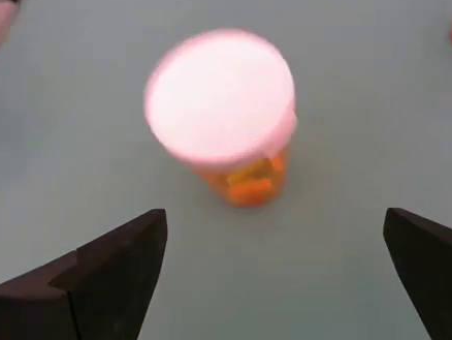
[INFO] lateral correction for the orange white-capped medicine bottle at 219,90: Left
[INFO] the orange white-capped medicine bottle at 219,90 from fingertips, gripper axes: 1.8 cm to the left, 4.1 cm up, 0.7 cm forward
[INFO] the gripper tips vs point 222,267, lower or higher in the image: Higher
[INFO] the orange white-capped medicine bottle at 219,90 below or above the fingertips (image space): Above
